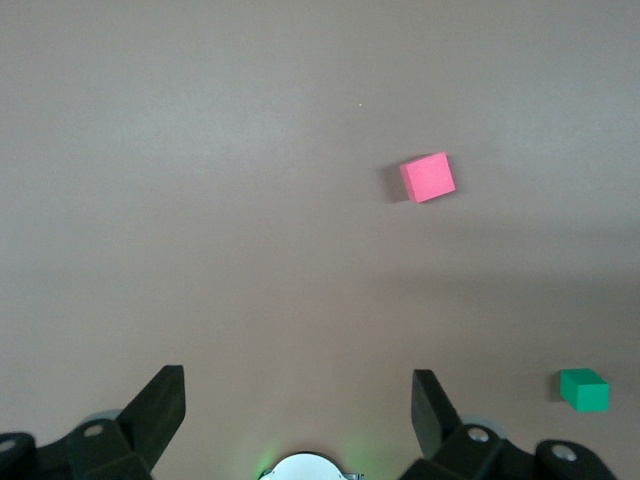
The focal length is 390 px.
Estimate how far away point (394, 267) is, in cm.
65.6
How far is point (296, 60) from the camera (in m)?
0.600
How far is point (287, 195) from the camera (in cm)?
64.2
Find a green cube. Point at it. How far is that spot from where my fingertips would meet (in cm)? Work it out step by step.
Where the fingertips would meet: at (298, 390), depth ≈ 16.4 cm
Green cube: at (583, 389), depth ≈ 63.0 cm
Forward = object depth − fingertip depth = 63.0 − 16.4 = 46.6 cm
Right of the fingertips ≈ 43.7 cm
Down from the fingertips ≈ 17.6 cm
Distance = √(forward² + right² + down²) = √(46.6² + 43.7² + 17.6²) = 66.3 cm
